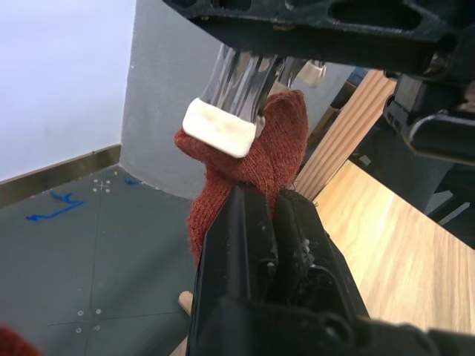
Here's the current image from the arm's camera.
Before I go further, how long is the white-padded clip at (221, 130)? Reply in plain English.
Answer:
It measures roughly 20 millimetres.
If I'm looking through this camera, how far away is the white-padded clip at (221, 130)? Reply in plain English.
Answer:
79 millimetres, roughly.
